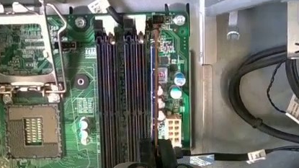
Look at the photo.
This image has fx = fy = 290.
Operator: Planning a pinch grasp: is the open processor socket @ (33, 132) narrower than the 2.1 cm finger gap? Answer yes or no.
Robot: No
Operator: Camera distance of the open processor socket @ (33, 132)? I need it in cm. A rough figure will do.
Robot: 22
